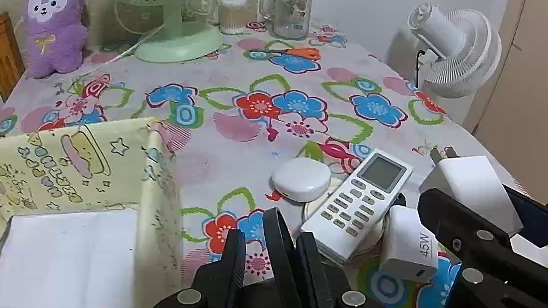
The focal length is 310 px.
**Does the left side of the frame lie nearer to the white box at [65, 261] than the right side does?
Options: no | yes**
yes

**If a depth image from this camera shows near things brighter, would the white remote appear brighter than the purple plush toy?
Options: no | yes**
yes

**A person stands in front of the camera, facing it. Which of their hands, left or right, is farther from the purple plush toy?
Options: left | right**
left

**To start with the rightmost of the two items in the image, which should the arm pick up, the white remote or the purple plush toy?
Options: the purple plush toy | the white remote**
the white remote

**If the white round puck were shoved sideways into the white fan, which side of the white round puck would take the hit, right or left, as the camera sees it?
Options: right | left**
right

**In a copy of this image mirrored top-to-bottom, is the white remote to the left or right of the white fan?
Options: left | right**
left

